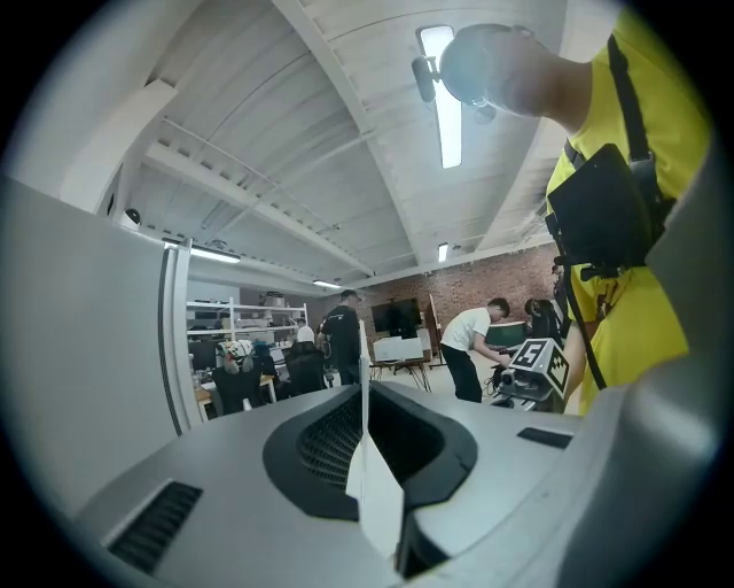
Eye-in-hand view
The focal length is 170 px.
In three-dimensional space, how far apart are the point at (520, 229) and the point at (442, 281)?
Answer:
About 2.71 m.
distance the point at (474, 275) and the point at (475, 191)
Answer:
About 2.98 m.
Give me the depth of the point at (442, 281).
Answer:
About 4.97 m.
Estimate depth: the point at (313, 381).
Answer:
About 1.98 m.
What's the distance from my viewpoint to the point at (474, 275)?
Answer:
About 4.68 m.
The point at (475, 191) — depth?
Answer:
About 2.32 m.
